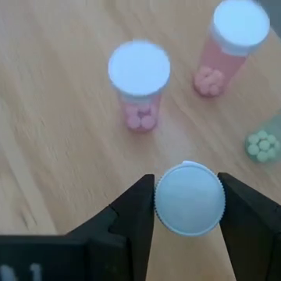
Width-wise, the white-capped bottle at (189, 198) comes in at 2.5 centimeters.
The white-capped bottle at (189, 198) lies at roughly 8.6 centimeters from the camera.
